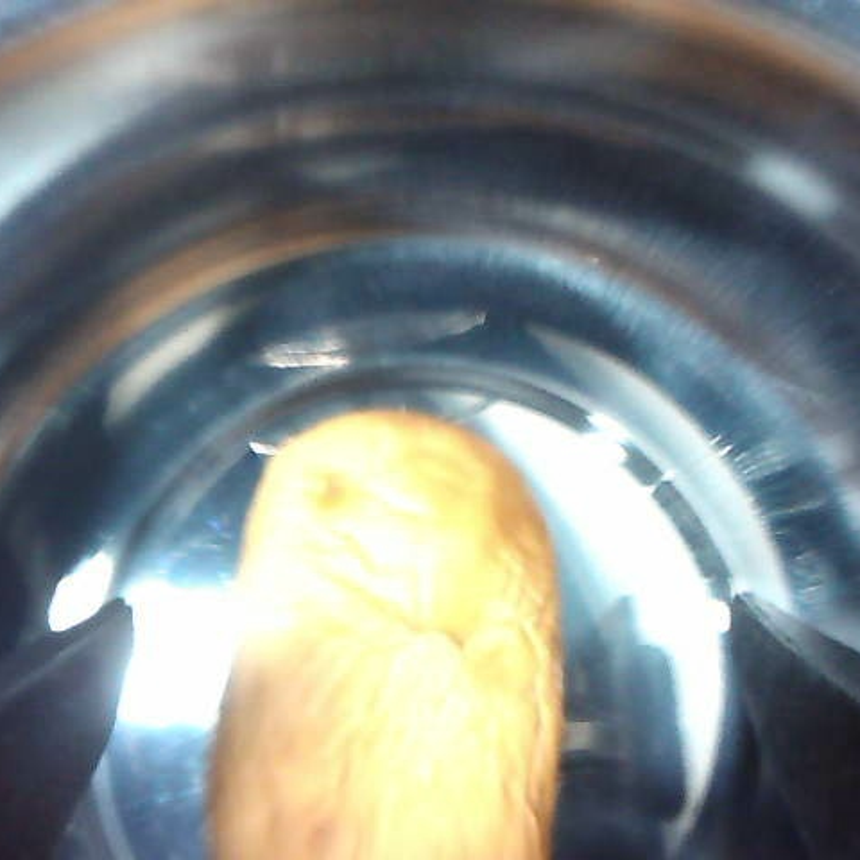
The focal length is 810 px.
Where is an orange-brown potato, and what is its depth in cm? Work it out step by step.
Position in the image: (391, 724)
Edge pixels: (246, 635), (558, 635)
Span in pixels = 558 - 246 = 312 px
Actual span ≈ 4.3 cm
Depth = focal length × actual span / span in pixels = 810 × 4.3 / 312 = 11.2 cm
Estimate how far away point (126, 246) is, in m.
0.132
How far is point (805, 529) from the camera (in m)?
0.145
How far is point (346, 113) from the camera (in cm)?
12.4
